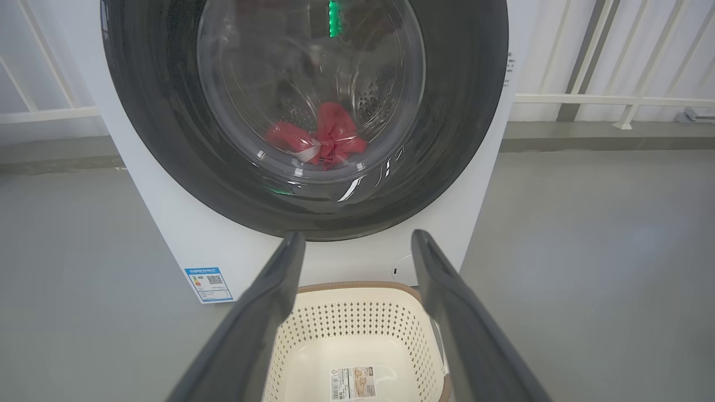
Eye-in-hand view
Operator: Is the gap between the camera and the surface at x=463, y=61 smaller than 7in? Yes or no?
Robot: no
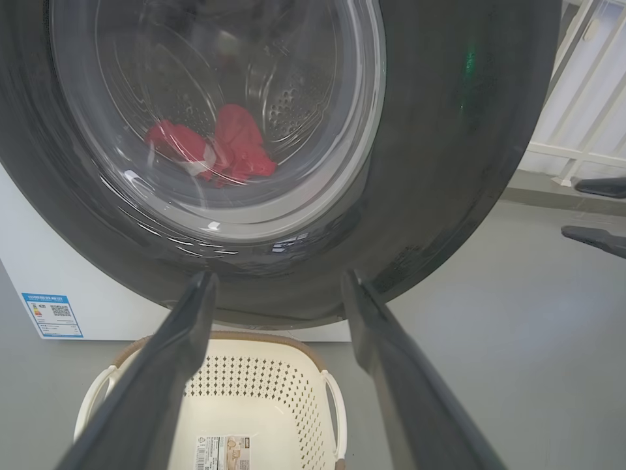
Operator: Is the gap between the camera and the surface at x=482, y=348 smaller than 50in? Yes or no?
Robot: yes
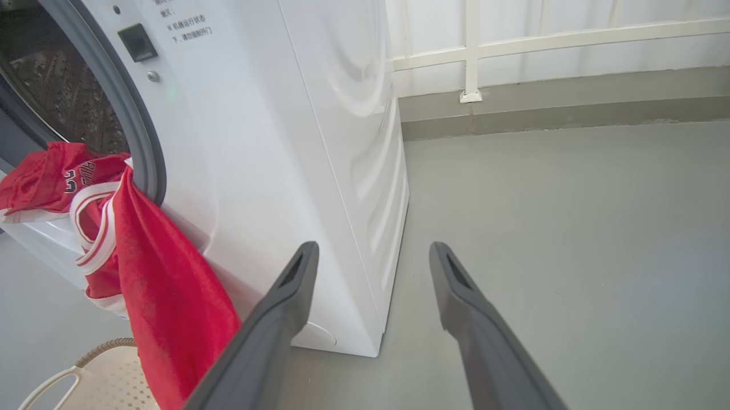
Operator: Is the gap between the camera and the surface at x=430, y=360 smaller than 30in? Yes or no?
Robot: yes
